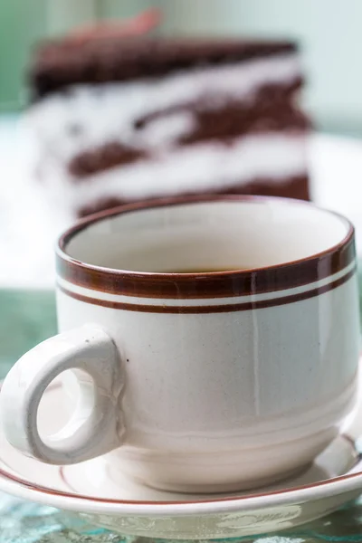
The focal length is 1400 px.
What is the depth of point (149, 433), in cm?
24.4
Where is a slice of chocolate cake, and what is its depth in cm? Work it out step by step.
Location: (166, 119)
Opposite edges: (28, 117), (308, 119)
Size in the image = sqrt((308 - 28)**2 + (119 - 117)**2) = 280 px
Actual size ~ 11.0 cm
Depth = focal length * actual size / size in the image = 1400 * 11.0 / 280 = 55.0 cm
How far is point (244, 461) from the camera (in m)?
0.244
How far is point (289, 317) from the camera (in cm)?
24.3
